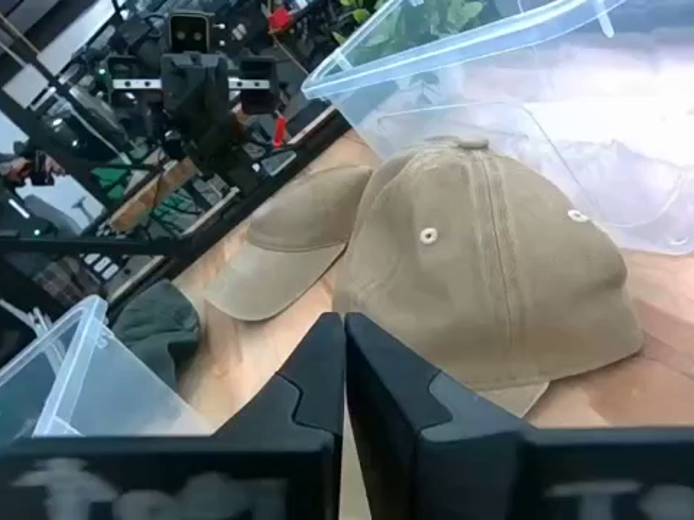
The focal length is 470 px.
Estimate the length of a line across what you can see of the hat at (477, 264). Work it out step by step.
Physical size ≈ 16.1 cm
Endpoints: (363, 197), (629, 353)
Size in the image = √((629 - 363)² + (353 - 197)²) = 308 px
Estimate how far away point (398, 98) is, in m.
0.272
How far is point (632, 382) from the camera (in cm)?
20.5
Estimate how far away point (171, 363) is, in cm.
44.6
